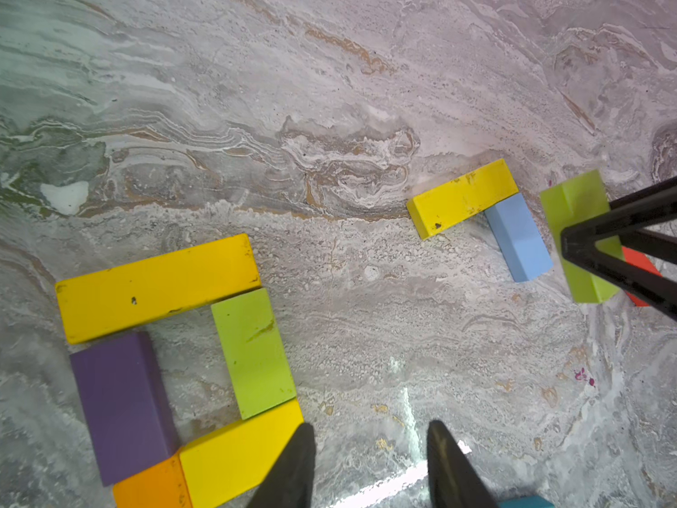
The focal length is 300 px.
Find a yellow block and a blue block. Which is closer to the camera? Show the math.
Yellow block: pixel (121, 297), depth ≈ 15.2 cm
Blue block: pixel (508, 215), depth ≈ 23.2 cm
Compare the depths: 15.2 < 23.2
Closer to the camera: yellow block
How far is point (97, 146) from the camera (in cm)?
17.4
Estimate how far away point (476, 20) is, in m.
0.276
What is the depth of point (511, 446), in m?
0.218
